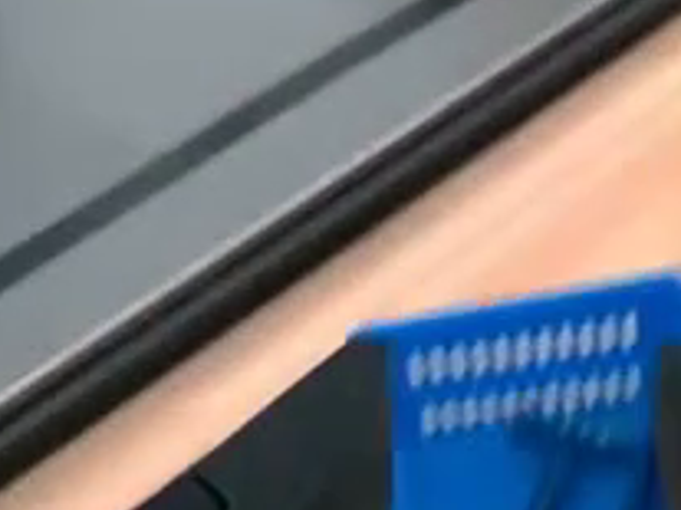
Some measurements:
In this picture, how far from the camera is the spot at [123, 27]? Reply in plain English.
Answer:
The spot at [123, 27] sits about 6.8 ft away.
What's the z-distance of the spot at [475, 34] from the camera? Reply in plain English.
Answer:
6.1 ft from the camera.
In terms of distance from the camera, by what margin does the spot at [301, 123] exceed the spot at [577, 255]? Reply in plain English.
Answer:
Close to 4.5 ft.
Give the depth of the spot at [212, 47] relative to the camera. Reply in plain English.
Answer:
It's 6.5 ft away.
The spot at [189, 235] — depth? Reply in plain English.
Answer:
Looks like 5.5 ft.
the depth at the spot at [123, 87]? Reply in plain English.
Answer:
Roughly 6.4 ft from the viewpoint.
